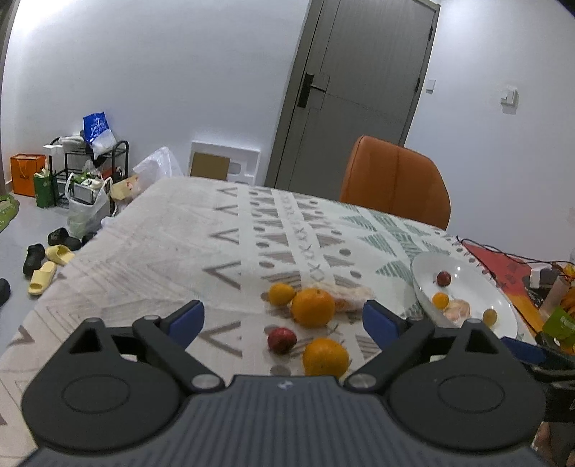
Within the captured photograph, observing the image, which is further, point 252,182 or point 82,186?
point 252,182

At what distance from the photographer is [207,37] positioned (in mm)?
1246

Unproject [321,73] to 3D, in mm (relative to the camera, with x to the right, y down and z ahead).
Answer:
(225, -1045, 1436)

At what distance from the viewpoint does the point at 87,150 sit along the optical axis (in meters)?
1.340

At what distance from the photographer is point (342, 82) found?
1.471 meters

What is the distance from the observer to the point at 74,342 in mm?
66

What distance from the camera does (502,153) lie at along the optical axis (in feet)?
2.803

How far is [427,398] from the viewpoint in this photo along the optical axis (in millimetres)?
48

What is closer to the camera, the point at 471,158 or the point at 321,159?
the point at 471,158

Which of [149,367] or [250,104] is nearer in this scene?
[149,367]

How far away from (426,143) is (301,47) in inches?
38.87

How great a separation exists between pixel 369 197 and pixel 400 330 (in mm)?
761

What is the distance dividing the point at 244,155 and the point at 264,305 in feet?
5.025

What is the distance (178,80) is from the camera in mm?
1371

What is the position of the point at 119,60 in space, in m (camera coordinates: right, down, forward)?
(-1.099, -1.189, 1.211)

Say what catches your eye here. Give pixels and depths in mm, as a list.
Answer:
- tablecloth (172, 230): 343 mm

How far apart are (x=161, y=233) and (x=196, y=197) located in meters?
0.134

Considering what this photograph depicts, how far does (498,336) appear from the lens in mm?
272
